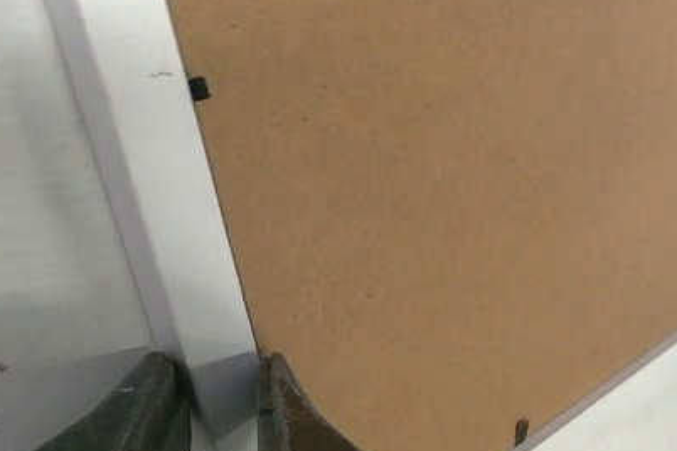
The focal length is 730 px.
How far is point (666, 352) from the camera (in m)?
0.26
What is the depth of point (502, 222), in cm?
19.5
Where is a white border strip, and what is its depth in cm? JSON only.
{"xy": [159, 132], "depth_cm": 13.4}
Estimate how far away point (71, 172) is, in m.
0.13
